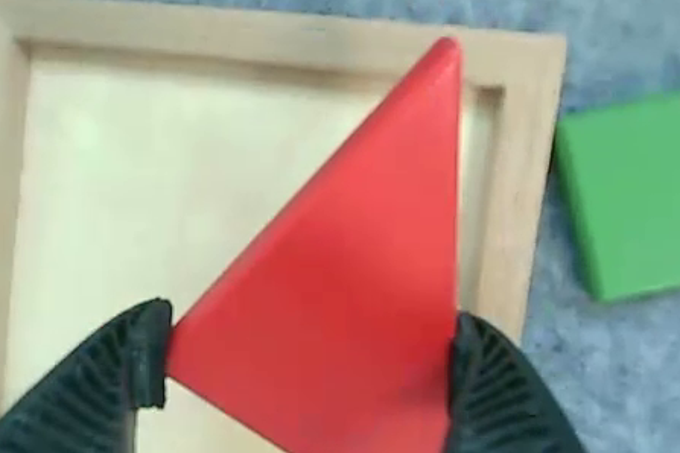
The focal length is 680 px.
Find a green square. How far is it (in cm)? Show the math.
Location: (647, 164)
Opposite edges: (642, 100), (679, 286)
Span in the image = sqrt((679 - 642)^2 + (286 - 100)^2) = 190 px
Real span: about 3.4 cm
Depth = focal length * real span / span in the image = 680 * 3.4 / 190 = 12.2 cm
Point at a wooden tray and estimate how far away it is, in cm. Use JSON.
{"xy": [139, 134], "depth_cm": 14.9}
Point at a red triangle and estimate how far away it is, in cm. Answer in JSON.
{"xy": [318, 339], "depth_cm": 10.9}
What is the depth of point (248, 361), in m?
0.111
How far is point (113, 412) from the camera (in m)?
0.093
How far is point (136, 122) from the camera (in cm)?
14.9
